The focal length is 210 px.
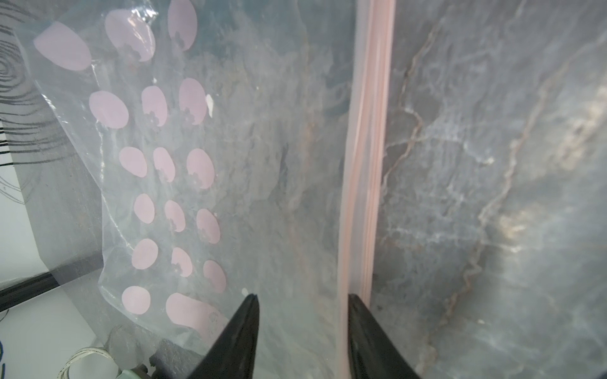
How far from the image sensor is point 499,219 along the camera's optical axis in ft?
0.23

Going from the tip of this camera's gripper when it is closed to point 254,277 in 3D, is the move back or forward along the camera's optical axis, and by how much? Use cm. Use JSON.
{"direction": "forward", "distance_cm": 4.1}

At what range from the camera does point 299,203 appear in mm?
107

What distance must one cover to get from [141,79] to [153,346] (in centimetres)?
28.3

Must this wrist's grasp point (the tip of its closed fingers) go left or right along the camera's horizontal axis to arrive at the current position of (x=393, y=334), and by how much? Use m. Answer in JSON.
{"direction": "right", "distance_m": 0.043}

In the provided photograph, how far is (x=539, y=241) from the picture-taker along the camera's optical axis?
0.220ft

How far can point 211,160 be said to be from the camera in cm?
13.0

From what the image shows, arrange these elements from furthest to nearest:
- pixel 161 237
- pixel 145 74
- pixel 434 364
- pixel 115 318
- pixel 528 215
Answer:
pixel 115 318, pixel 161 237, pixel 145 74, pixel 434 364, pixel 528 215

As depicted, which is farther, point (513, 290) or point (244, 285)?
point (244, 285)

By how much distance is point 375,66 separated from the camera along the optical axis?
0.08 metres

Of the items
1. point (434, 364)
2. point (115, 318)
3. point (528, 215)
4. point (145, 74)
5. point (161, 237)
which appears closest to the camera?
point (528, 215)

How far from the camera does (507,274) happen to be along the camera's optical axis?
0.240 feet

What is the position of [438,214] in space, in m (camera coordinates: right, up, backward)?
(0.051, -0.008, -0.079)

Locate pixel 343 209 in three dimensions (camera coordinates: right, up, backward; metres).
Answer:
(0.019, -0.008, -0.096)

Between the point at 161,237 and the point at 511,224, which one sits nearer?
the point at 511,224

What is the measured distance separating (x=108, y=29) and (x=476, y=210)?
23.1 centimetres

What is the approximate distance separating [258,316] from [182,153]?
0.353 ft

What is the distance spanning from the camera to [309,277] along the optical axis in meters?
0.11

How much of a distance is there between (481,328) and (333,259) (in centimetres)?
6.1

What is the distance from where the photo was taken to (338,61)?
0.08 meters

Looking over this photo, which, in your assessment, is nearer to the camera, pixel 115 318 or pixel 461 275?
pixel 461 275

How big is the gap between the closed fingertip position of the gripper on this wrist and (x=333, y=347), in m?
0.04

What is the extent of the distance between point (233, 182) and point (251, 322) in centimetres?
7.2

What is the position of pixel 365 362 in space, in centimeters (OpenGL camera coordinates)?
(2.1, -5.2, -6.9)

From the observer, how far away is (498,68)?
0.06m

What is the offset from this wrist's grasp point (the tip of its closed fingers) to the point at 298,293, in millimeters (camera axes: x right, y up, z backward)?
(-2, -4, -26)

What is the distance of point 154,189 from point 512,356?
219 millimetres
